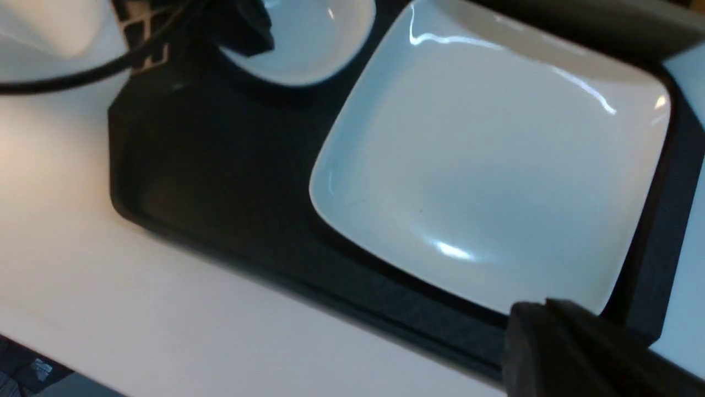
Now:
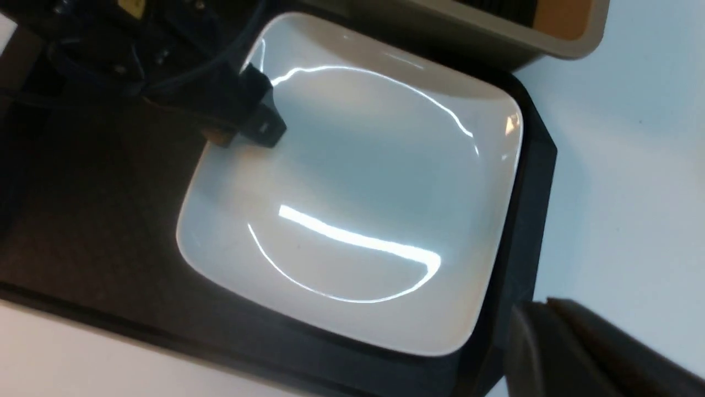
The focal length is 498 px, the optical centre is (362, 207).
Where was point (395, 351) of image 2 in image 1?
hidden
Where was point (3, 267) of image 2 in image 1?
[153, 201]
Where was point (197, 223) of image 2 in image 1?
[329, 179]
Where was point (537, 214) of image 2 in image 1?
[684, 205]
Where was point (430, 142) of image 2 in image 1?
[567, 121]
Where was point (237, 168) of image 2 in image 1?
[369, 131]
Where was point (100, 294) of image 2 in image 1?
[236, 235]
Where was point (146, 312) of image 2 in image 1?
[275, 257]
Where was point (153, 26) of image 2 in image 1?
moved
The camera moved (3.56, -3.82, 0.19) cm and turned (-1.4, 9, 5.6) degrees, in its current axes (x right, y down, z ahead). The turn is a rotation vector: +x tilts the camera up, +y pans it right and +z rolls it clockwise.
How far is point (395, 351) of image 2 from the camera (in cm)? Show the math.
Match in image 1: hidden, so can't triangulate
Estimated depth ≈ 38.4 cm
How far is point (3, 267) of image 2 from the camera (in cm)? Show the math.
Match in image 1: (153, 201)
Lens distortion: small
With the camera's turn undone = (153, 201) rotated by (1.4, -9, -5.6) degrees = (54, 214)
Parallax in y = 214 − 267 = -53 px
Pixels from centre = 214 − 207 = 7 px
Depth = (focal length × move down − pixels from centre × move ahead) ÷ parallax = (498 × (-3.82) − 7 × 0.19) ÷ (-53) = (-1902.36 − 1.33) ÷ (-53) = -1903.69 ÷ (-53) = 35.9 cm
